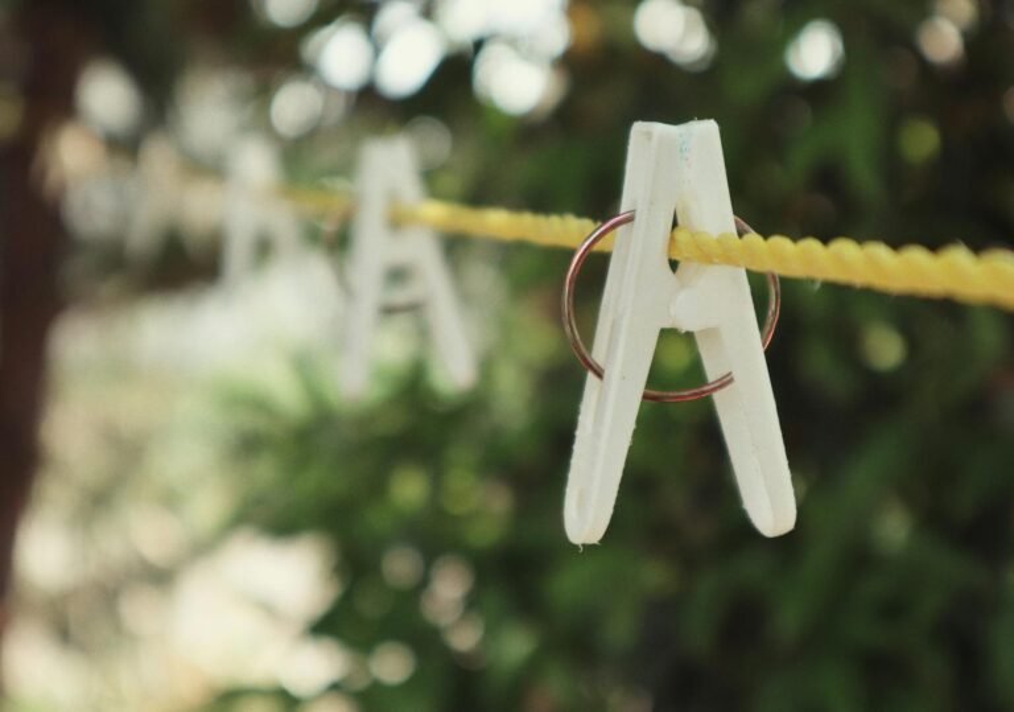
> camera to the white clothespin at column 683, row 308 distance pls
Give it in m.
0.298 metres.
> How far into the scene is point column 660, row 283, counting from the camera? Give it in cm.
29.8 centimetres.
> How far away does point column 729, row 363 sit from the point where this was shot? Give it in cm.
30.2 centimetres.
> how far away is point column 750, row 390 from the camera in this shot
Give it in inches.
11.8 inches.
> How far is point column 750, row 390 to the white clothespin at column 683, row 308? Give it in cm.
1.9 centimetres.
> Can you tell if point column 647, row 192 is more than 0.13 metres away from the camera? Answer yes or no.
Yes.
